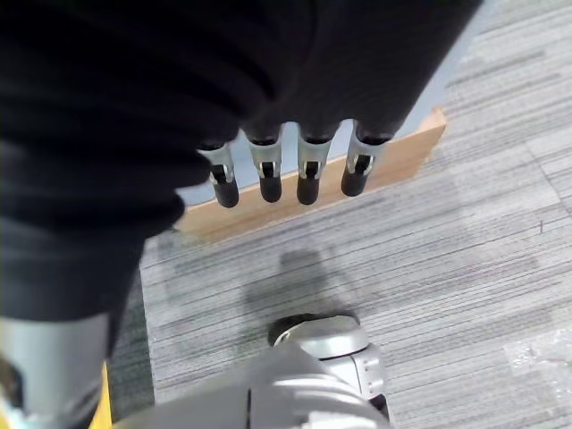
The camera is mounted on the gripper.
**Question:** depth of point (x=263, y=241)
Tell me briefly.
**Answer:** The z-distance from the camera to point (x=263, y=241) is 595 millimetres.

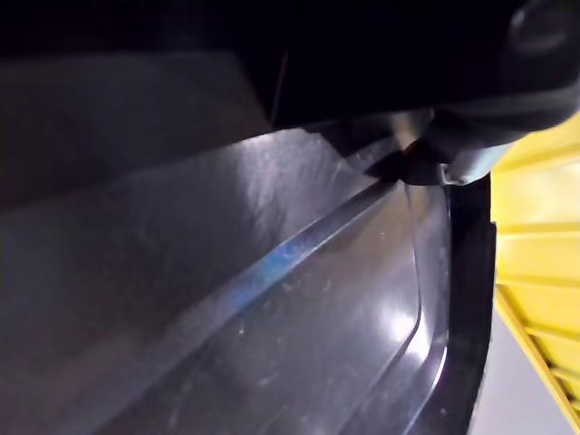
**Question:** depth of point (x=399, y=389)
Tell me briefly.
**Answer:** The z-distance from the camera to point (x=399, y=389) is 130 millimetres.

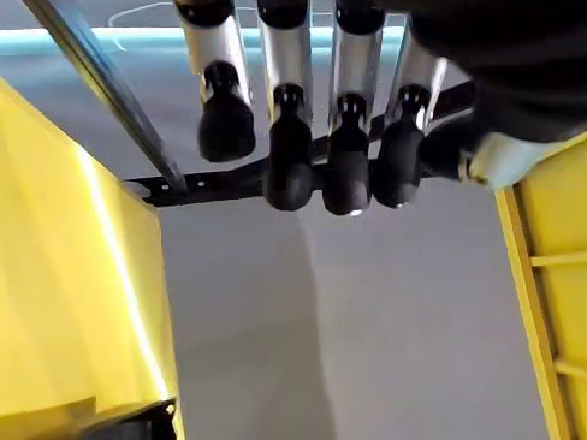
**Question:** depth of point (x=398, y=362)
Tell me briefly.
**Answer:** The z-distance from the camera to point (x=398, y=362) is 731 millimetres.

